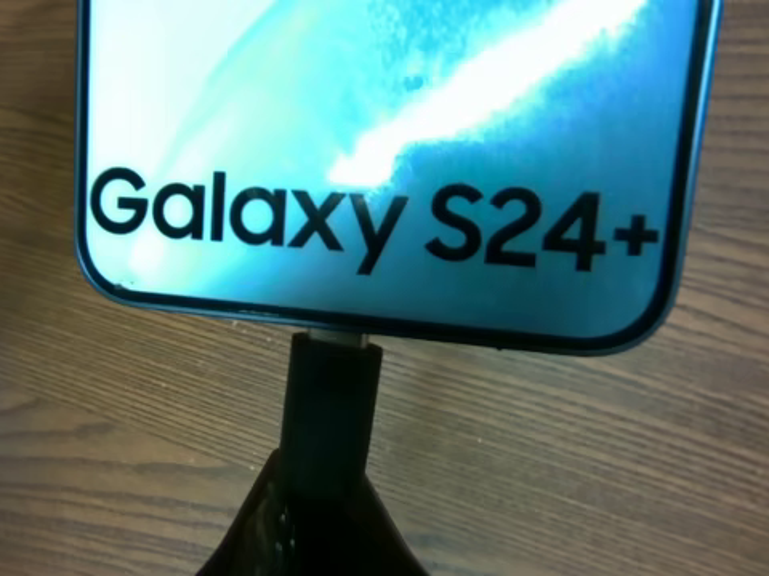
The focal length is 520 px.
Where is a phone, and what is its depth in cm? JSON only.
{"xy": [382, 167], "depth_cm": 6.2}
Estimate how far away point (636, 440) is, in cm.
22.5
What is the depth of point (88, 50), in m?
0.066
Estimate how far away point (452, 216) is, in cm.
6.1
